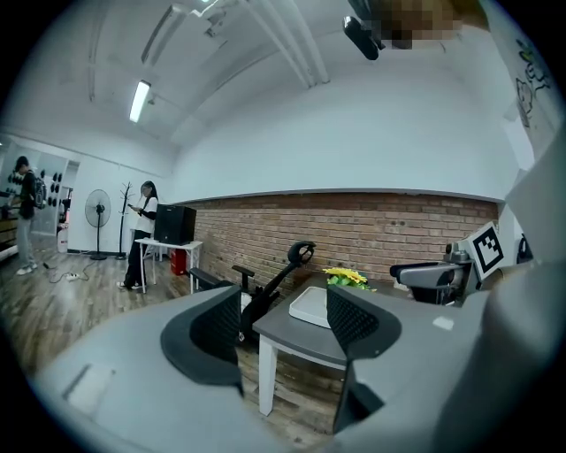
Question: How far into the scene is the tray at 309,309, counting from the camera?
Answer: roughly 467 mm

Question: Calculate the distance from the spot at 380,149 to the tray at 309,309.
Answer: roughly 1128 mm

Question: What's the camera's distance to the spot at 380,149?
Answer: roughly 793 mm

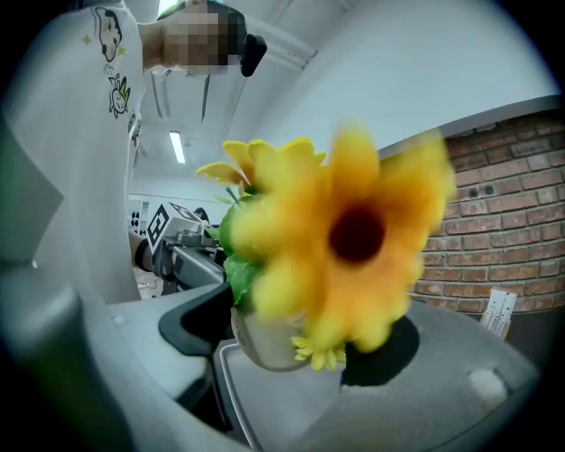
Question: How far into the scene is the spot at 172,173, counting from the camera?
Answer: roughly 2920 mm

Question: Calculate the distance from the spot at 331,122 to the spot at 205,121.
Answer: roughly 2360 mm

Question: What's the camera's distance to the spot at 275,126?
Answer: roughly 1299 mm

